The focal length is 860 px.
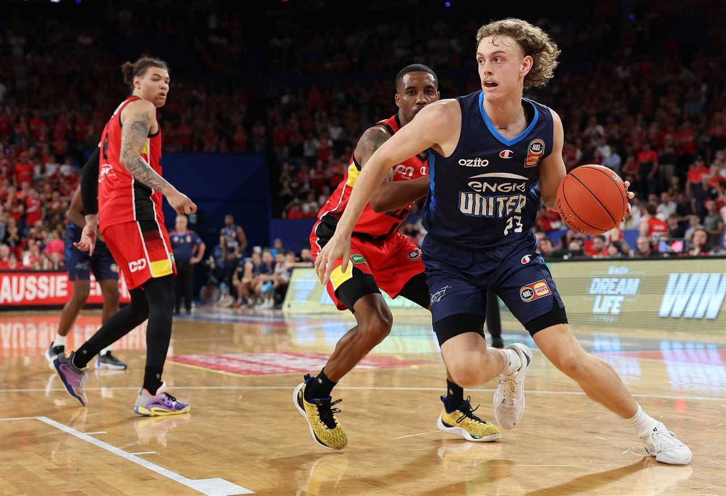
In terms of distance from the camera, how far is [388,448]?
4406 mm

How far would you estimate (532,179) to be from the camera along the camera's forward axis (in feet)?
13.5

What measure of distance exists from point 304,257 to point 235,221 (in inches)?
200

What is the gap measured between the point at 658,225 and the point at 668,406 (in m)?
9.57

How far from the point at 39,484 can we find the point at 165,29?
2523 centimetres

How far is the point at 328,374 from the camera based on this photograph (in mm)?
4664

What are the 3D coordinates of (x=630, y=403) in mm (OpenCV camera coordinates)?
(1243, 719, 3984)

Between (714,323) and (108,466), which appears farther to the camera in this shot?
(714,323)

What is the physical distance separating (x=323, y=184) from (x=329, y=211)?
17.9 m

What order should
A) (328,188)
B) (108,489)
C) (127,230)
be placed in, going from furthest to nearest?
(328,188) → (127,230) → (108,489)

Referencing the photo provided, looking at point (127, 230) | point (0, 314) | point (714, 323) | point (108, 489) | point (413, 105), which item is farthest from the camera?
point (0, 314)

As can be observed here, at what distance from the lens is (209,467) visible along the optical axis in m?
3.95

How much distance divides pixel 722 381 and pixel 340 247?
4326mm

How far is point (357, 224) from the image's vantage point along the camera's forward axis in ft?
16.4

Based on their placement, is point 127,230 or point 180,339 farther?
point 180,339

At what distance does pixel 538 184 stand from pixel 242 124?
21.5 m

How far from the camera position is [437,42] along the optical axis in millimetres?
26859

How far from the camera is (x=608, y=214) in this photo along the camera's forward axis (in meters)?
4.04

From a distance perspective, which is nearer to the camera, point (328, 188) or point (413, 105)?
point (413, 105)

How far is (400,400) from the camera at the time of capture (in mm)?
5945

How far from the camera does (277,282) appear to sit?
61.6 ft

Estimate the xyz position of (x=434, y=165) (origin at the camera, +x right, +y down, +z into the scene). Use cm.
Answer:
(34, -40, 412)

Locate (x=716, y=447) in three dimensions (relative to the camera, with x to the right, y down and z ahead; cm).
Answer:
(174, 98, 424)
